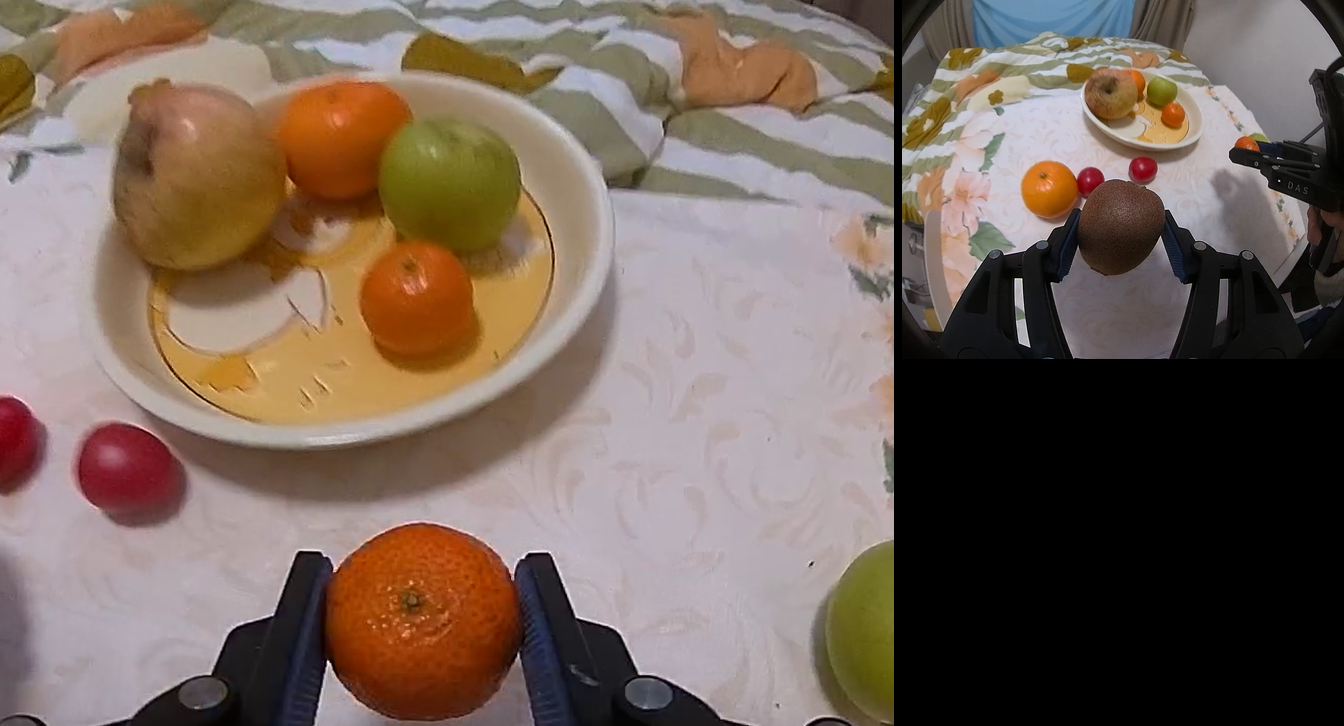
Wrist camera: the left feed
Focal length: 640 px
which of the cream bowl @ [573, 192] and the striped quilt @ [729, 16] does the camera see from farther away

The striped quilt.

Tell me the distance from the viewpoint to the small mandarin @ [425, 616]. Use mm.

Roughly 96mm.

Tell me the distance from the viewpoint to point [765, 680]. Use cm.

Roughly 15.3cm.

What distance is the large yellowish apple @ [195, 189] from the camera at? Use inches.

Roughly 7.7in.

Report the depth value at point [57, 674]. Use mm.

Roughly 156mm.

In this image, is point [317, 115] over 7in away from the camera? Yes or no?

Yes.

